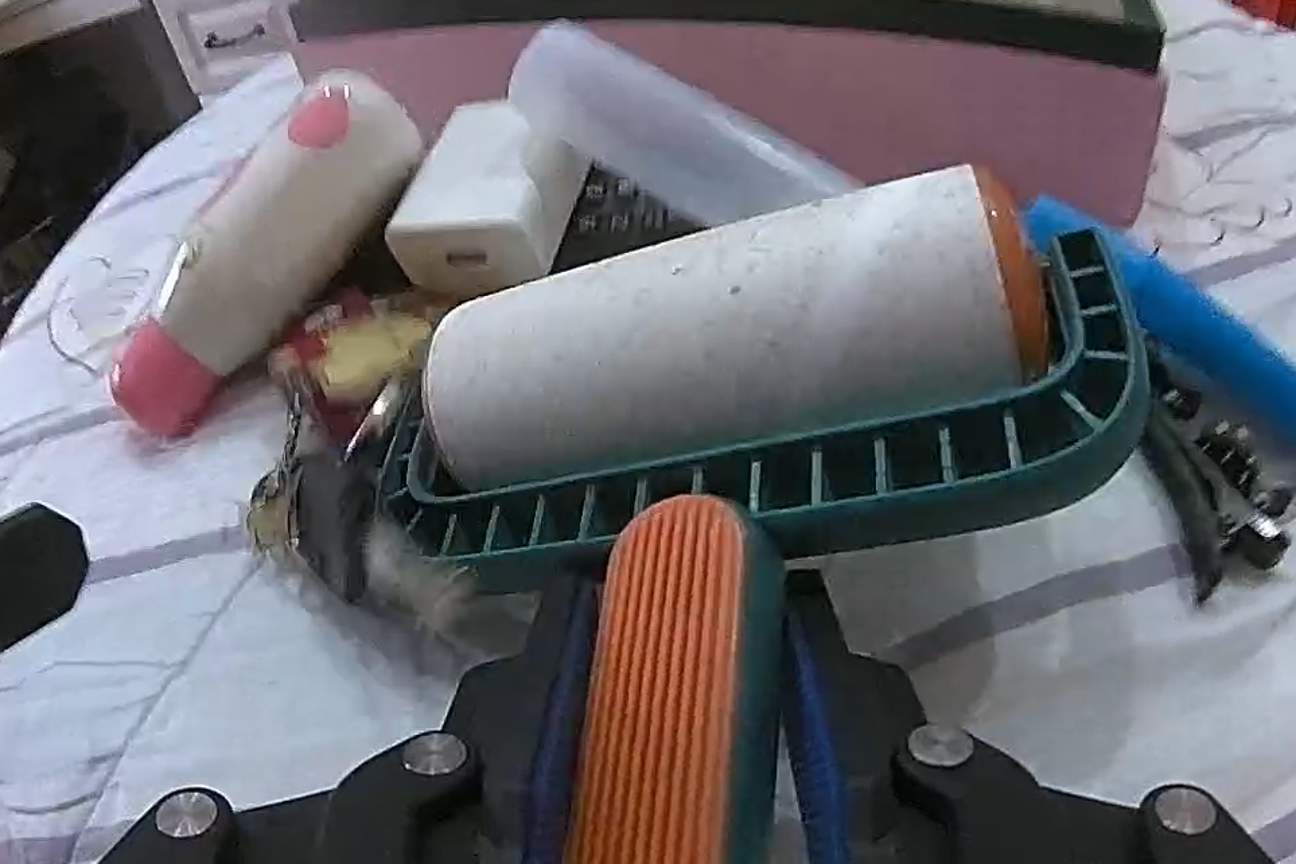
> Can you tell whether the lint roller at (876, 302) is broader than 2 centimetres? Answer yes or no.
yes
